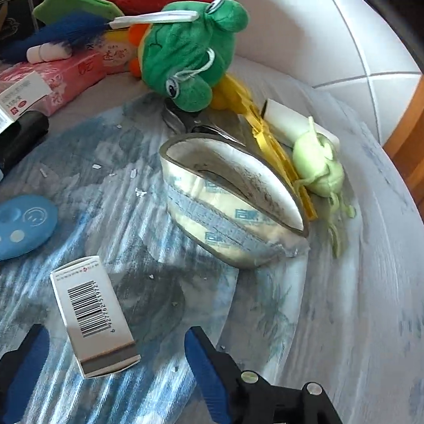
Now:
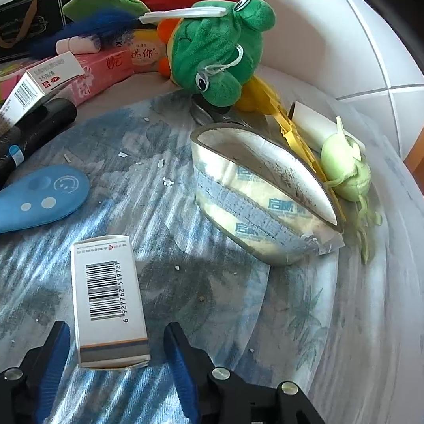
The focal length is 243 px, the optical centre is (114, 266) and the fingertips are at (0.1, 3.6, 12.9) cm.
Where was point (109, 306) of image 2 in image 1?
[96, 322]
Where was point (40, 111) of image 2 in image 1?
[14, 128]
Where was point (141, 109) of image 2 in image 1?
[113, 116]
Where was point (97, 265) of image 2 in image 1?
[77, 288]
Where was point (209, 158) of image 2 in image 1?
[178, 172]
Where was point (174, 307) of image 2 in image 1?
[150, 312]
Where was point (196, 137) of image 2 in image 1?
[164, 151]
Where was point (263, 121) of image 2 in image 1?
[235, 120]
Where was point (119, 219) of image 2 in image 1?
[96, 234]
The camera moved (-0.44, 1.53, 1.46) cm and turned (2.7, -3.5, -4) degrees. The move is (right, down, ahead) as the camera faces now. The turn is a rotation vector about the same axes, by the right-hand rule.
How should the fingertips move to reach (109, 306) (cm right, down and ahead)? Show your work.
Same point in image 1: (96, 322)
Lens distortion: small
Corrected for the turn = (96, 322) rotated by (-2.7, 3.5, 4) degrees = (106, 333)
Disparity in y = 333 - 306 = 27 px
Pixels from centre = 333 - 266 = 67 px
Depth = (focal length × move down - pixels from centre × move ahead) / disparity = (243 × 1.53 - 67 × 1.46) / 27 = (371.79 - 97.82) / 27 = 273.97 / 27 = 10.1 cm
Right of the camera = (x - centre x) × depth / focal length = (109 - 114) × 10.1 / 243 = -0.2 cm
Down from the camera = (y - centre y) × depth / focal length = (306 - 266) × 10.1 / 243 = 1.7 cm
Offset = (right, down, depth) - fingertips = (-0.2, 1.7, 10.1) - (0.1, 3.6, 12.9) = (-0.3, -1.9, -2.8) cm
Would the fingertips close on that exact spot? no
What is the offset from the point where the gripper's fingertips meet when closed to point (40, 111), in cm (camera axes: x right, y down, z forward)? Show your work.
Same point in image 1: (14, 128)
Lens distortion: noticeable, but triangulation still works here
Corrected for the turn = (14, 128) rotated by (-2.7, 3.5, 4) degrees = (42, 140)
Disparity in y = 140 - 111 = 29 px
Pixels from centre = 140 - 266 = -126 px
Depth = (focal length × move down - pixels from centre × move ahead) / disparity = (243 × 1.53 - (-126) × 1.46) / 29 = (371.79 - (-183.96)) / 29 = 555.75 / 29 = 19.2 cm
Right of the camera ≈ -7.1 cm
Down from the camera ≈ -14.9 cm
Offset = (right, down, depth) - fingertips = (-7.1, -14.9, 19.2) - (0.1, 3.6, 12.9) = (-7.2, -18.5, 6.3) cm
Would the fingertips close on that exact spot? no
